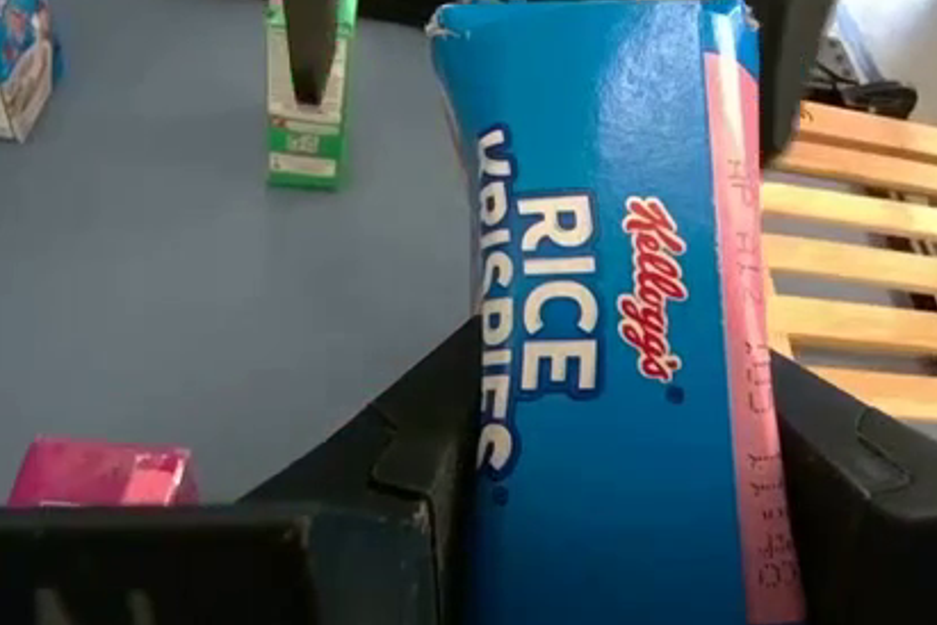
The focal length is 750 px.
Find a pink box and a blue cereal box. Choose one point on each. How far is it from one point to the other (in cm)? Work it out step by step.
Pink box: at (80, 473), depth ≈ 20.3 cm
Blue cereal box: at (628, 544), depth ≈ 6.8 cm
Gap in the image plane ≈ 13.8 cm
Depth gap = 20.3 − 6.8 = 13.5 cm
Total distance = √(gap in the image plane² + depth gap²) = √(13.8² + 13.5²) = 19.3 cm
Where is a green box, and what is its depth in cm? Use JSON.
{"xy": [304, 128], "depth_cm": 39.9}
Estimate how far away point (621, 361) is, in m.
0.073
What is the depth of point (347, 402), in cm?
36.4
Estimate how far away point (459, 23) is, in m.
0.086
